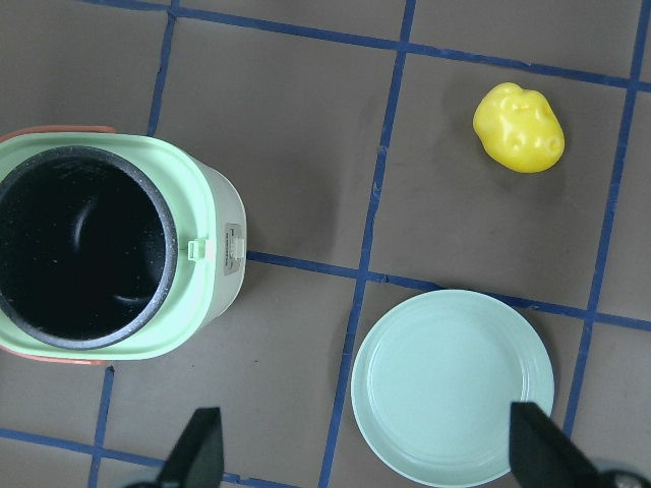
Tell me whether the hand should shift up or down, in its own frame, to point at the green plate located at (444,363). down
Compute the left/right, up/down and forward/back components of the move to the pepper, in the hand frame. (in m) 0.163 m right, 0.142 m up, 0.292 m forward
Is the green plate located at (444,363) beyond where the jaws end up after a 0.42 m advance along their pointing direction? no
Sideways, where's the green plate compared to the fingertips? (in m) 0.107 m right
